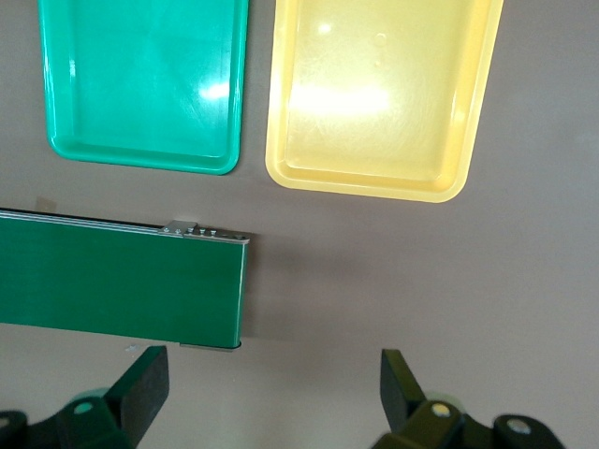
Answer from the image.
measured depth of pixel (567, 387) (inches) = 22.9
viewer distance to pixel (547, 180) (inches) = 19.7
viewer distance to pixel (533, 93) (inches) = 18.6
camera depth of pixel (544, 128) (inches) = 19.0
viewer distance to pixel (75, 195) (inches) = 20.3
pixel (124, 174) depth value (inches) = 20.0
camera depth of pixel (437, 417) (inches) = 4.0
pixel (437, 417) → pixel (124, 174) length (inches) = 20.3
